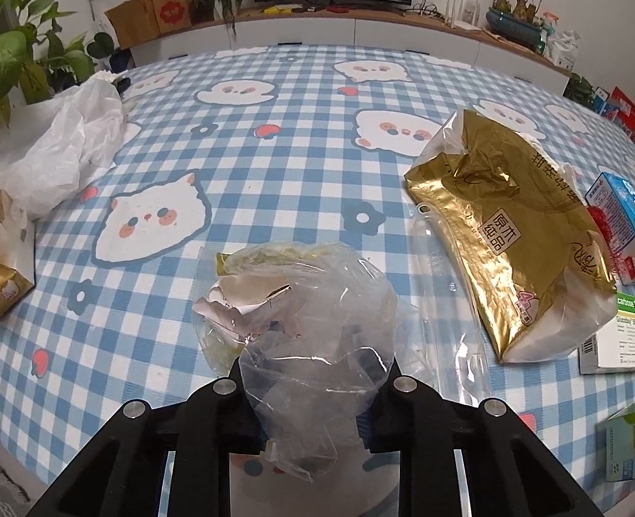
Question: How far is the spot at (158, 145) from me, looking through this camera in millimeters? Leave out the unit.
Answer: 260

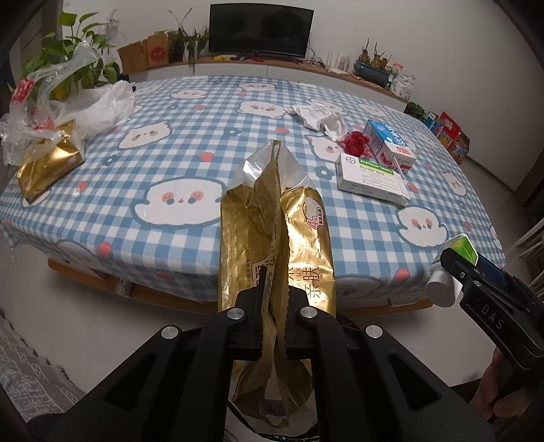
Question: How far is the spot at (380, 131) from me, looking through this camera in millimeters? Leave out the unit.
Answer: 323

